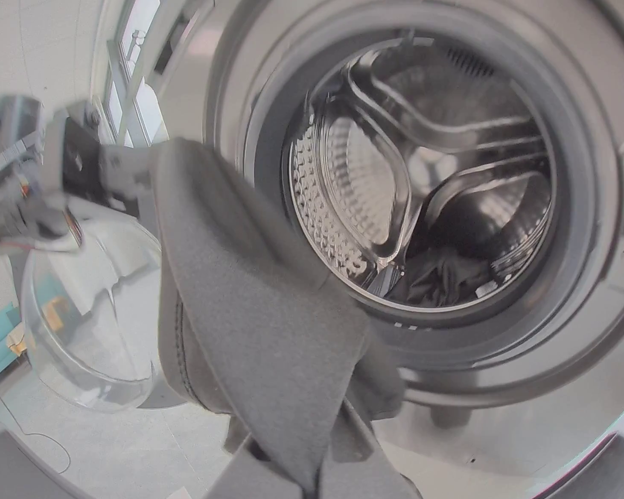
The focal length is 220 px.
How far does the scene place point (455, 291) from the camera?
273 mm

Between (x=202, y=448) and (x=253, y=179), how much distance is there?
0.681 m

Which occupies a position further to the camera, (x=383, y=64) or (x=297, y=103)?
(x=383, y=64)

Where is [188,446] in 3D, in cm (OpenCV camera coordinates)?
(-34.7, 55.2, 43.1)

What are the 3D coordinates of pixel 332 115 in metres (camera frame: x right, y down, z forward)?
(0.046, -0.290, 0.440)

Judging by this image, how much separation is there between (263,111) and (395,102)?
30.3cm

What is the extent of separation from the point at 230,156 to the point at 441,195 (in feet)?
1.203

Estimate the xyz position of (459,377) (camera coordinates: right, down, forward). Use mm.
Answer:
(157, 133, 186)

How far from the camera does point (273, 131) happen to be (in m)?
0.214

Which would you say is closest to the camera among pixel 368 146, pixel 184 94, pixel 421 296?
pixel 184 94

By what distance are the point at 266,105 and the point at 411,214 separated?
361 millimetres

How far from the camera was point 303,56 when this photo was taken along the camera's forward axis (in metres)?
0.136

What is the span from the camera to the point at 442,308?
10.14 inches

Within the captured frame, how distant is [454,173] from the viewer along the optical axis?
348 mm

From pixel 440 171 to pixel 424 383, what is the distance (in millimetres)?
345

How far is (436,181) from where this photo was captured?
1.225 feet

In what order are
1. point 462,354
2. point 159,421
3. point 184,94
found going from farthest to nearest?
point 159,421 > point 184,94 > point 462,354

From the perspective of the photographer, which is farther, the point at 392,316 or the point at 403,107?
the point at 403,107

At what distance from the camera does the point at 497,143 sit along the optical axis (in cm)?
28.6

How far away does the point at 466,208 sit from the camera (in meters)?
0.367

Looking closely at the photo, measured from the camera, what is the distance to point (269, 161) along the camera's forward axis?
24.8 cm

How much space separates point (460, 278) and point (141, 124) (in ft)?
9.431
